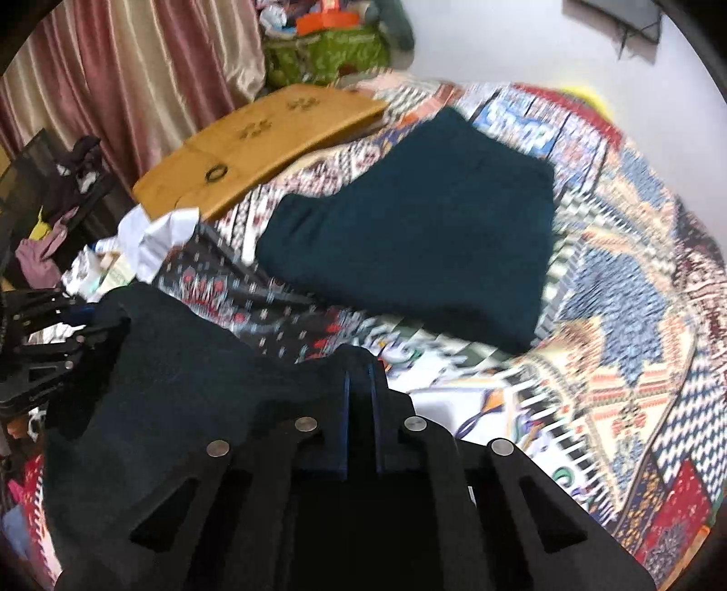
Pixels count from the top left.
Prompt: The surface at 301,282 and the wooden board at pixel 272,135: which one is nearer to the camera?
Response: surface at 301,282

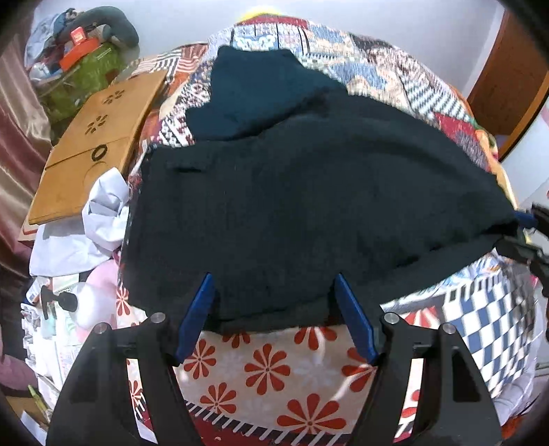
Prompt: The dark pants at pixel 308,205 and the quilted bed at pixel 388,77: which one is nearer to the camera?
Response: dark pants

